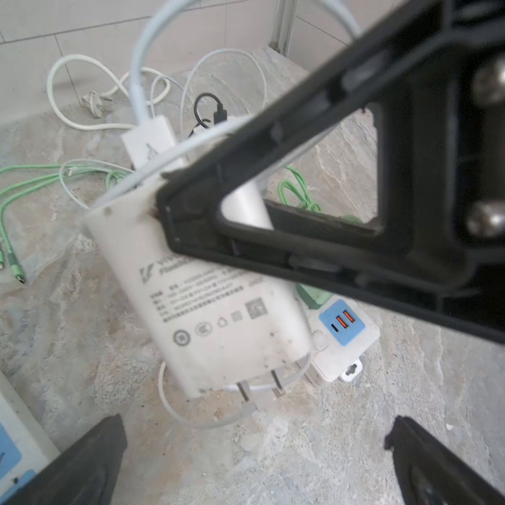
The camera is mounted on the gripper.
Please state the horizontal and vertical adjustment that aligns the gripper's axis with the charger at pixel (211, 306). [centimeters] Left by 1.2cm / up by 4.2cm
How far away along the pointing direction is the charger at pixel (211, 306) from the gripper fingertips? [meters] 0.007m
